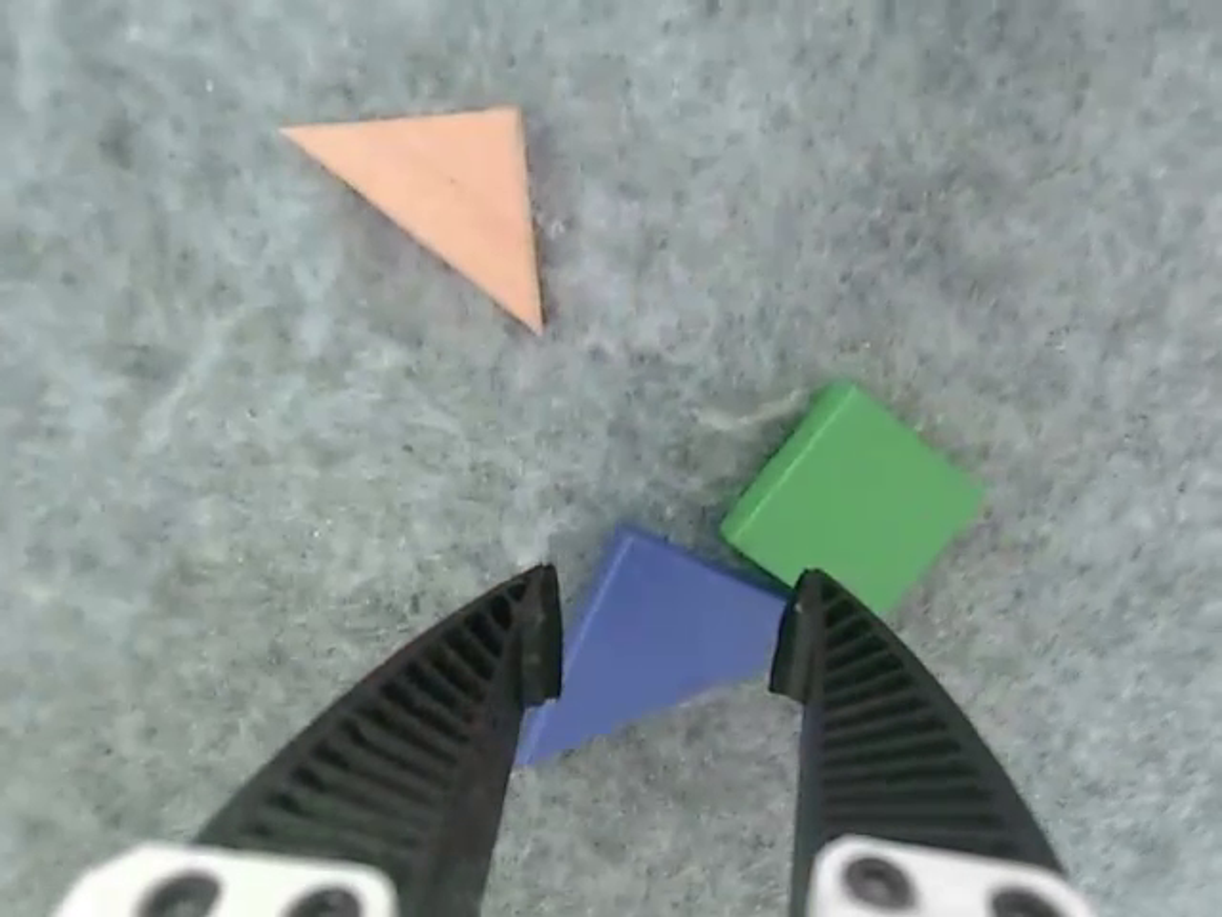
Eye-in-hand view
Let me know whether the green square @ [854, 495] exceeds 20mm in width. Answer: Yes.
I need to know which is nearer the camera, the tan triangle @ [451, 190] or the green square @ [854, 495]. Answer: The tan triangle is in front.
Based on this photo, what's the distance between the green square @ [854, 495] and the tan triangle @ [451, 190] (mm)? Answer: Around 86mm, point to point.
